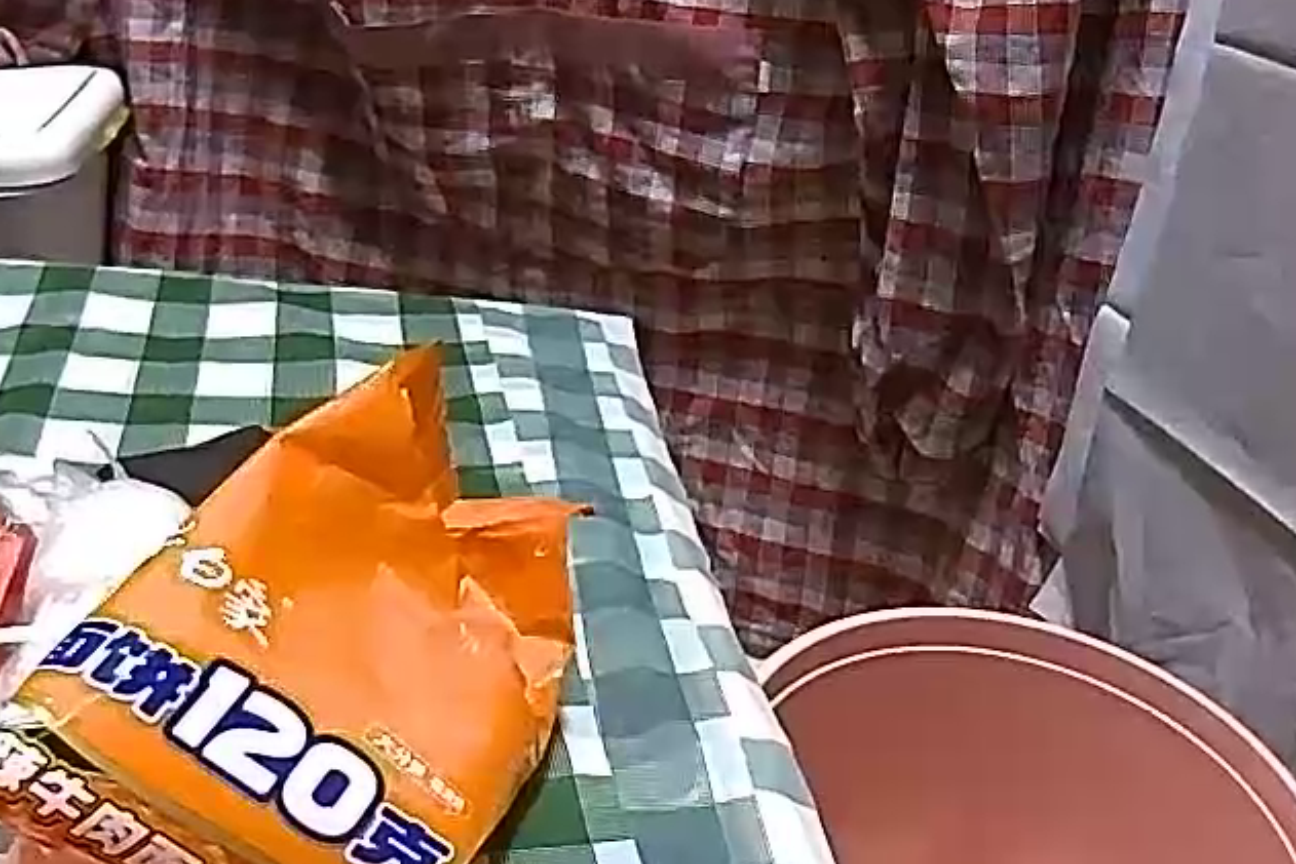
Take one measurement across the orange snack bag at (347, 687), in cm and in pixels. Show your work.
True span ≈ 10.8 cm
Opposite edges: (152, 550), (513, 804)
Span in pixels = √((513 - 152)² + (804 - 550)²) = 441 px
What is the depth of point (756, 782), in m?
0.364
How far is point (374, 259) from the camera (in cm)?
94.9
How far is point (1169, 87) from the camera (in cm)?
56.5
